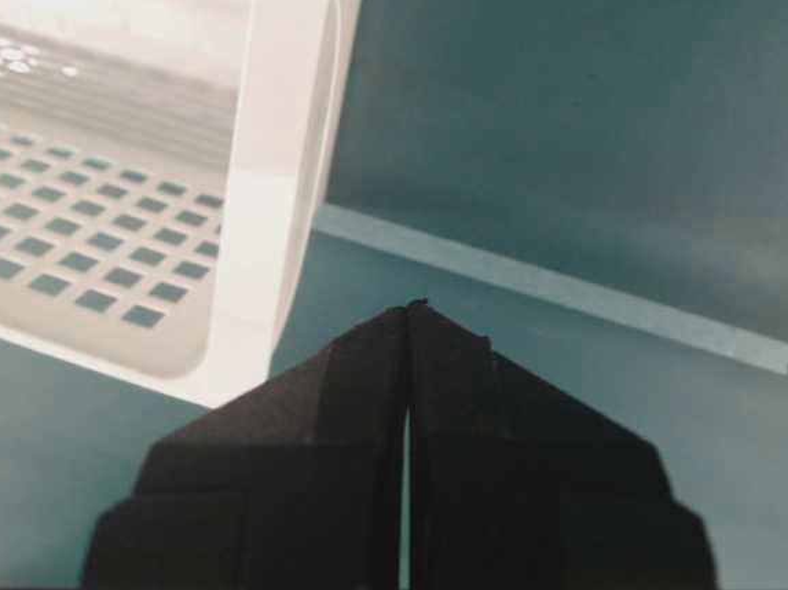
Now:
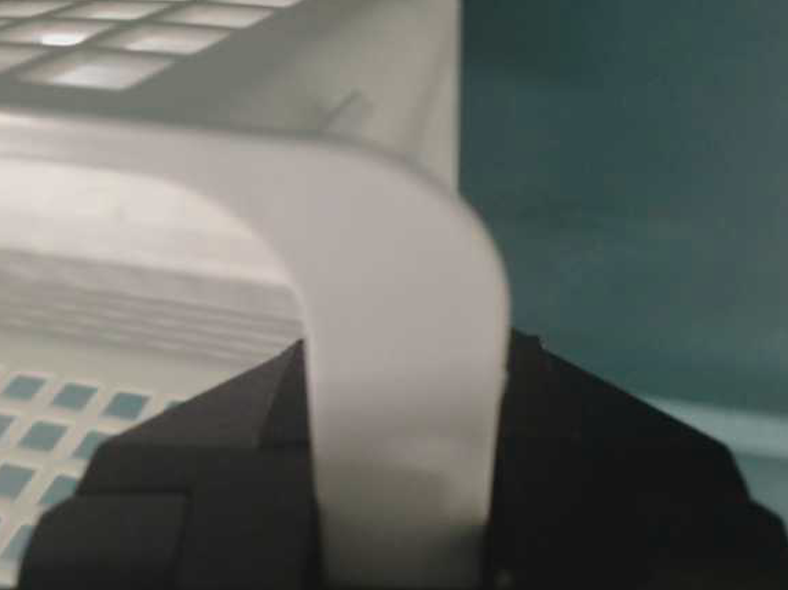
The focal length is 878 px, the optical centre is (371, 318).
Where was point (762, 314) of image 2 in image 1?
[512, 179]
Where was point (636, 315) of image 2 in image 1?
[431, 170]
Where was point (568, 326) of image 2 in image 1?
[385, 173]
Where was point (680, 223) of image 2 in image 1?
[465, 102]
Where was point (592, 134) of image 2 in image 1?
[415, 27]
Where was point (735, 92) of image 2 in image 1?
[505, 12]
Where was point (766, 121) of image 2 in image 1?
[523, 35]
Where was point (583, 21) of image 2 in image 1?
out of view
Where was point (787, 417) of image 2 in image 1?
[524, 265]
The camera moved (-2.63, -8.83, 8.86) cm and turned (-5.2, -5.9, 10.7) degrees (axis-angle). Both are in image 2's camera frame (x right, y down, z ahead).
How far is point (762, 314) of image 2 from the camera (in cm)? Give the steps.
Match in image 1: (512, 179)
Lens distortion: small
Without the rotation = (512, 179) rotated by (5.2, 5.9, -10.7) degrees = (573, 59)
Disparity in y = 59 - 314 = -255 px
Pixels from centre = 59 - 318 = -259 px
Depth = (focal length * move down - pixels from centre * move ahead) / disparity = (878 * (-8.83) - (-259) * 8.86) / (-255) = (-7752.74 - (-2294.74)) / (-255) = -5458 / (-255) = 21.4 cm
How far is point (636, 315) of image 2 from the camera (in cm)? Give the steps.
Match in image 1: (431, 170)
Lens distortion: small
Without the rotation = (431, 170) rotated by (5.2, 5.9, -10.7) degrees = (487, 67)
Disparity in y = 67 - 315 = -248 px
Pixels from centre = 67 - 318 = -251 px
Depth = (focal length * move down - pixels from centre * move ahead) / disparity = (878 * (-8.83) - (-251) * 8.86) / (-248) = (-7752.74 - (-2223.86)) / (-248) = -5528.88 / (-248) = 22.3 cm
